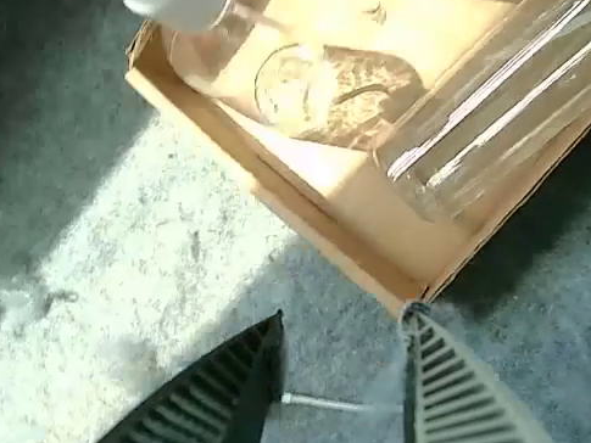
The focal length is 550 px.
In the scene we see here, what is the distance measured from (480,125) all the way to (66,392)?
241 mm

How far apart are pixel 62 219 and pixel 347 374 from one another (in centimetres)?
16.4

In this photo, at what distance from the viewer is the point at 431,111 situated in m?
0.229

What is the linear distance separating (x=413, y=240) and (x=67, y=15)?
7.92 inches

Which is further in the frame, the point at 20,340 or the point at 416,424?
the point at 20,340

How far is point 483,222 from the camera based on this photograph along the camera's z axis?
8.77 inches

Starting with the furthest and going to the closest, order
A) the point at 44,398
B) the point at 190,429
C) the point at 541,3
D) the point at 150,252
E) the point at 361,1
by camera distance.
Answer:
the point at 44,398 > the point at 150,252 > the point at 361,1 > the point at 541,3 > the point at 190,429

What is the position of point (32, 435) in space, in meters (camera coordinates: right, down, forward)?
(-0.142, 0.116, 0.294)

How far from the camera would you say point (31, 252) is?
290 mm

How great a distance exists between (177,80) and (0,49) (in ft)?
0.371

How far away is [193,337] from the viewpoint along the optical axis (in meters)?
0.264

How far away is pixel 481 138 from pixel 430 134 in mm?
20

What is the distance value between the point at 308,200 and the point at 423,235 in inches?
2.04

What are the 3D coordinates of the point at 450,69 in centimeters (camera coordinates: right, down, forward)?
(6.3, -6.2, 22.7)

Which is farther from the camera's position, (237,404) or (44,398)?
(44,398)

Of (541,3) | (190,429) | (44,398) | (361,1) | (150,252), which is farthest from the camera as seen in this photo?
(44,398)

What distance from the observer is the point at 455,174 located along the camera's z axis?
0.740 ft

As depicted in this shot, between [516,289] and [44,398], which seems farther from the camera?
[44,398]

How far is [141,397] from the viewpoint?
0.273 meters

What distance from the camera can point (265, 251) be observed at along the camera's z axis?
25.2 centimetres

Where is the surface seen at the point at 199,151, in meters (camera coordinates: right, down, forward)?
(-0.045, -0.033, 0.260)

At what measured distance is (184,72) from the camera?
0.255m

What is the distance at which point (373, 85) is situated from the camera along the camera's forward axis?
0.235 meters
